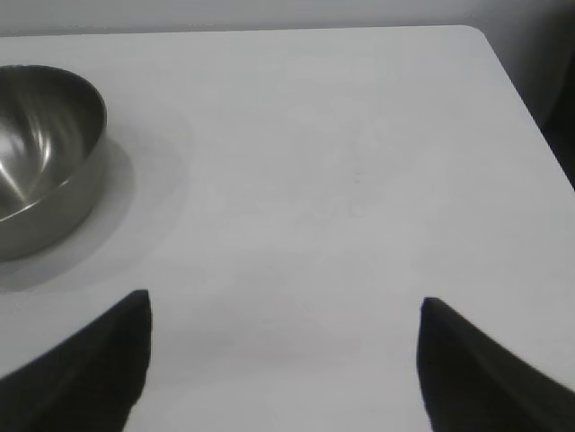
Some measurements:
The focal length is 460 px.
From the camera, how far is the spot at pixel (160, 339)?
A. 8 centimeters
B. 63 centimeters
C. 16 centimeters
D. 31 centimeters
Answer:
D
Give me the depth of the spot at pixel (387, 187).
A. 21 centimeters
B. 40 centimeters
Answer:
B
Need depth of the spot at pixel (316, 31) from the camera.
A. 80 centimeters
B. 57 centimeters
C. 40 centimeters
Answer:
B
quick check: the spot at pixel (348, 350) or the spot at pixel (292, 167) closer to cam?
A. the spot at pixel (292, 167)
B. the spot at pixel (348, 350)
Answer:
B
Report the depth difference of the spot at pixel (172, 143) with respect to the spot at pixel (156, 290).
A. 18 centimeters
B. 10 centimeters
Answer:
B
How much distance lies between the spot at pixel (292, 167) and the spot at pixel (316, 31), point to point?
A. 11 centimeters
B. 23 centimeters
C. 7 centimeters
D. 16 centimeters
Answer:
B
